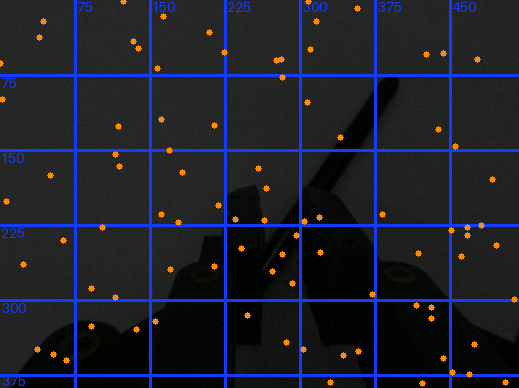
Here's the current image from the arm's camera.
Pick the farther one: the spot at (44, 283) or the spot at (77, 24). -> the spot at (77, 24)
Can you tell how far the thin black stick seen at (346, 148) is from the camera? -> 12.4 cm
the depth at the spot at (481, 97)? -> 13.6 cm
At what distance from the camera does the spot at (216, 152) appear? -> 12.8 cm
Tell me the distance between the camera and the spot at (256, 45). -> 14.7 cm
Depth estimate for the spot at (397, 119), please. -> 13.2 cm
